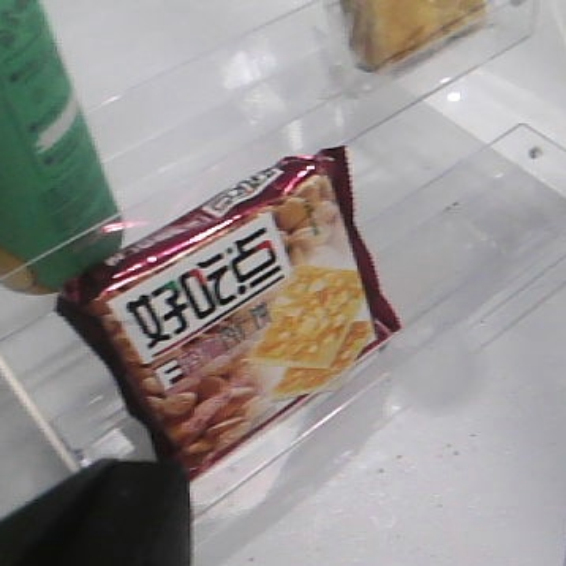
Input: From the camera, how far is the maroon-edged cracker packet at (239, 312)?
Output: Around 35.6 centimetres.
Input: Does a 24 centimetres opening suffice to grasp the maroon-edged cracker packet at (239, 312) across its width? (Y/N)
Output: Y
